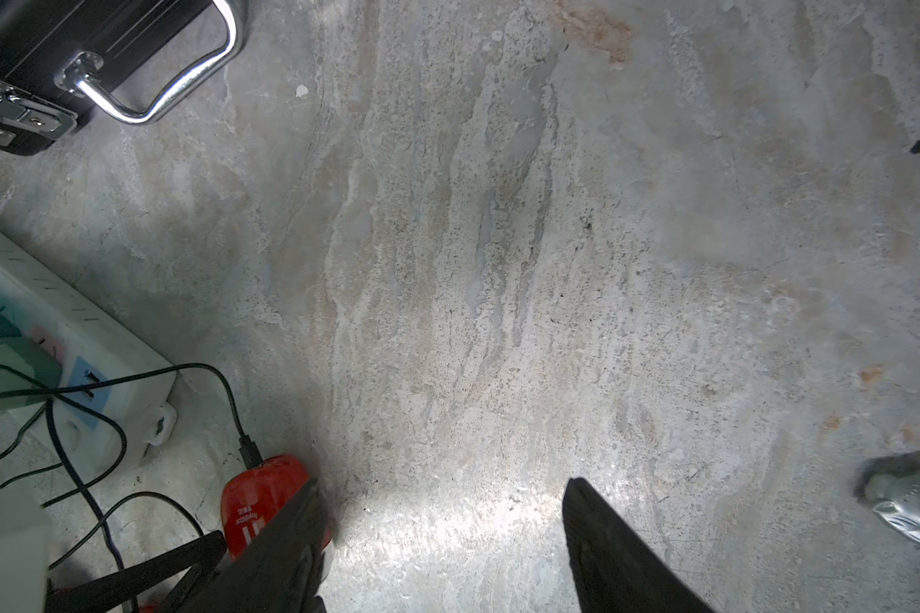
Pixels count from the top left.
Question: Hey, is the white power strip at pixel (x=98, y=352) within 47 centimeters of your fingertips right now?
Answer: Yes.

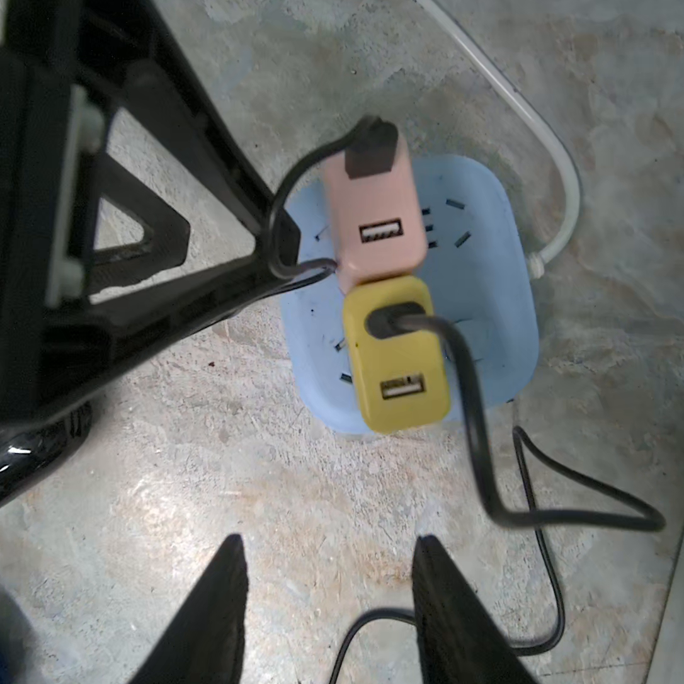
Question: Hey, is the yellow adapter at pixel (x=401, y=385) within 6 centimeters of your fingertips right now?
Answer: Yes.

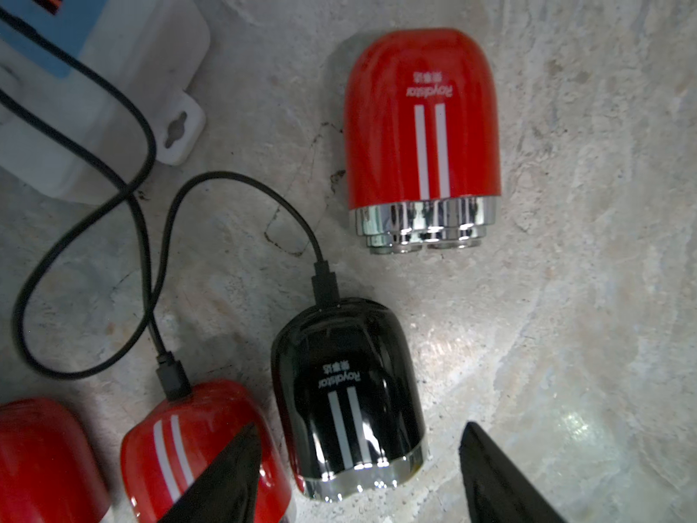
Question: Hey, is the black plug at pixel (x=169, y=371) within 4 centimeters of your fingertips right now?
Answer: No.

